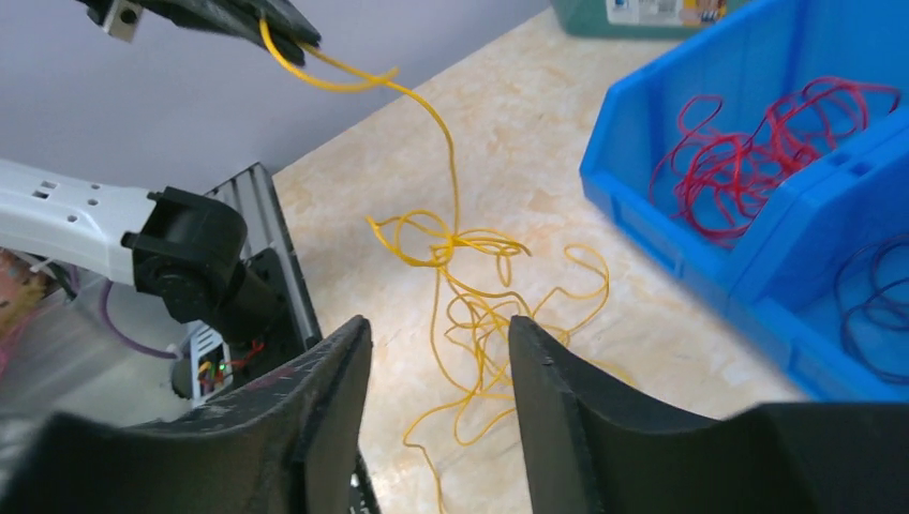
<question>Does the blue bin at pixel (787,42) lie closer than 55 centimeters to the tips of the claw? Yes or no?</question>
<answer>yes</answer>
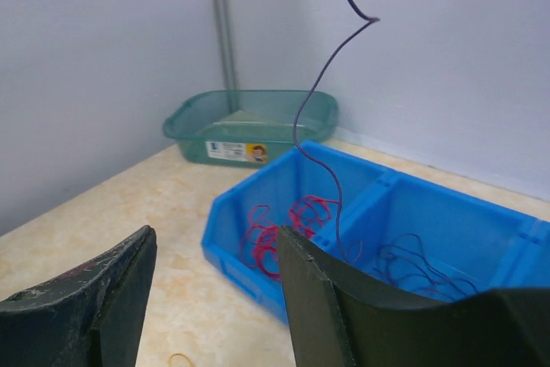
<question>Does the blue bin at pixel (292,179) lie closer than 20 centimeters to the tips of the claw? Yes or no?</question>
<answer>no</answer>
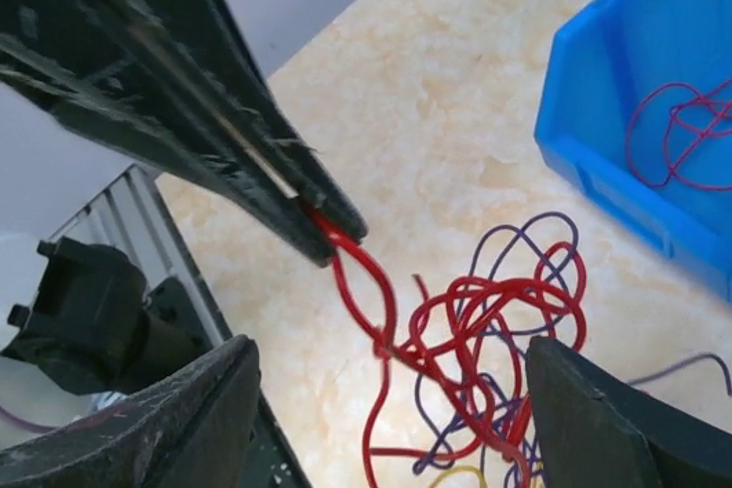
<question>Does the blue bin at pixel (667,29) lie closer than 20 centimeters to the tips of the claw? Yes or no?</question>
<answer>no</answer>
